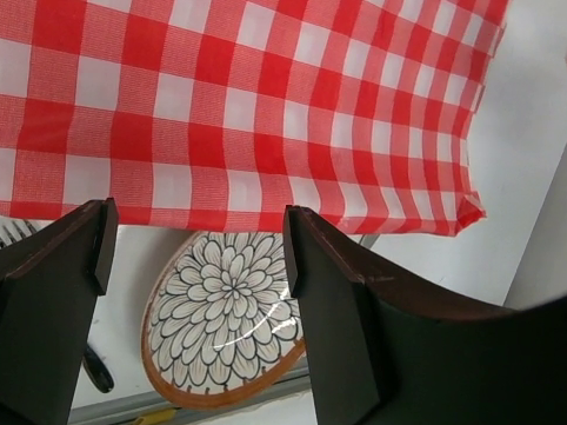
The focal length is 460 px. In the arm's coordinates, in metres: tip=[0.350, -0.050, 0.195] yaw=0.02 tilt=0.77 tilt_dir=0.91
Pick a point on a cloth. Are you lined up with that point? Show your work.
Cloth: at (211, 52)
Where the gripper would land if it went straight down: (63, 115)
Gap right in the image ≈ 0.110 m
Gap up in the image ≈ 0.035 m
Image right, in the arm's axes = (cos(yaw), sin(yaw)) = (cos(0.02), sin(0.02)) = (1.000, 0.020)
Image up, in the arm's axes = (-sin(yaw), cos(yaw)) = (-0.020, 1.000)
Move = gap right * image right + gap up * image up = 0.110 * (1.000, 0.020) + 0.035 * (-0.020, 1.000) = (0.109, 0.037) m
New position = tip + move = (0.350, -0.050) + (0.109, 0.037) = (0.459, -0.013) m
Length of the move = sqrt(0.109^2 + 0.037^2) = 0.115 m
Lined up (within 0.02 m)? 0.115 >= 0.02, so no
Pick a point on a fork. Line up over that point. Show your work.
Fork: at (99, 374)
Where the gripper would land if it went straight down: (63, 115)
Gap right in the image ≈ 0.011 m
Gap up in the image ≈ -0.219 m
Image right, in the arm's axes = (cos(yaw), sin(yaw)) = (cos(0.02), sin(0.02)) = (1.000, 0.020)
Image up, in the arm's axes = (-sin(yaw), cos(yaw)) = (-0.020, 1.000)
Move = gap right * image right + gap up * image up = 0.011 * (1.000, 0.020) + (-0.219) * (-0.020, 1.000) = (0.015, -0.219) m
New position = tip + move = (0.350, -0.050) + (0.015, -0.219) = (0.365, -0.269) m
Length of the move = sqrt(0.015^2 + (-0.219)^2) = 0.220 m
Lined up already (within 0.02 m)? 0.220 >= 0.02, so no
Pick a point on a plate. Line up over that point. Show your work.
Plate: at (221, 325)
Where the gripper would land if it went straight down: (63, 115)
Gap right in the image ≈ 0.125 m
Gap up in the image ≈ -0.212 m
Image right, in the arm's axes = (cos(yaw), sin(yaw)) = (cos(0.02), sin(0.02)) = (1.000, 0.020)
Image up, in the arm's axes = (-sin(yaw), cos(yaw)) = (-0.020, 1.000)
Move = gap right * image right + gap up * image up = 0.125 * (1.000, 0.020) + (-0.212) * (-0.020, 1.000) = (0.129, -0.209) m
New position = tip + move = (0.350, -0.050) + (0.129, -0.209) = (0.479, -0.259) m
Length of the move = sqrt(0.129^2 + (-0.209)^2) = 0.246 m
Lined up already (within 0.02 m)? 0.246 >= 0.02, so no
